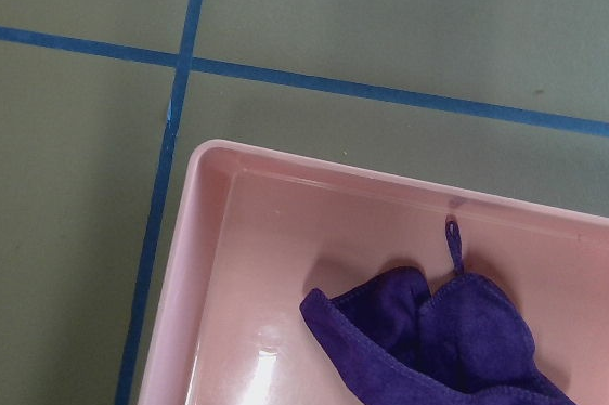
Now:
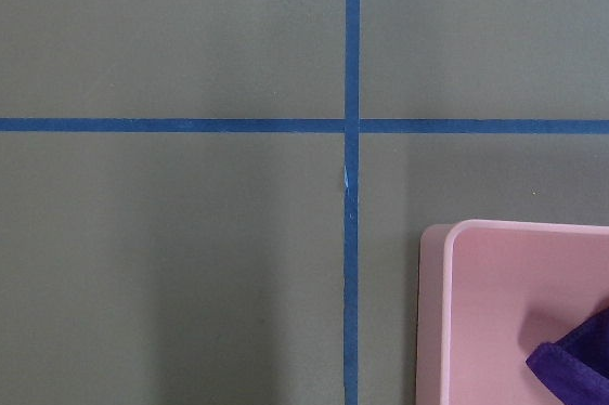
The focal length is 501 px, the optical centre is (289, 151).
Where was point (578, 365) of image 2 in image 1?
[333, 310]
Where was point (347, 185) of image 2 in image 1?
[169, 118]
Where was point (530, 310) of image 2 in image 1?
[319, 258]
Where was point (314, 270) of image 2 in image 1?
[123, 195]
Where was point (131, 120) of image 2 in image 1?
out of view
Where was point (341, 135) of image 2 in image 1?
[173, 70]
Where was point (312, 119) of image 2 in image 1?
[147, 50]
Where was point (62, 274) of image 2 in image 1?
out of view
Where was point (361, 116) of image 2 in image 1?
[194, 54]
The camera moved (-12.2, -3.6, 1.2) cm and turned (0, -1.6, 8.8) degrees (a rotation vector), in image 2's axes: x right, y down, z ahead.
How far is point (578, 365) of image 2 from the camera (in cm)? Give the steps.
In image 1: (333, 310)
Lens distortion: small
With the camera's turn undone = (333, 310) rotated by (0, 1.6, -8.8) degrees = (371, 301)
Disparity in x = 371 - 578 = -207 px
Pixels from centre = 371 - 289 = 82 px
Depth = (focal length * move right - pixels from centre * move ahead) / disparity = (501 * (-12.2) - 82 * 1.2) / (-207) = (-6112.2 - 98.4) / (-207) = -6210.6 / (-207) = 30.0 cm
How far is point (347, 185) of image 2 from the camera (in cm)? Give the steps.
In image 1: (169, 118)
Lens distortion: small
With the camera's turn undone = (169, 118) rotated by (0, 1.6, -8.8) degrees = (180, 136)
Disparity in x = 180 - 347 = -167 px
Pixels from centre = 180 - 289 = -109 px
Depth = (focal length * move right - pixels from centre * move ahead) / disparity = (501 * (-12.2) - (-109) * 1.2) / (-167) = (-6112.2 - (-130.8)) / (-167) = -5981.4 / (-167) = 35.8 cm
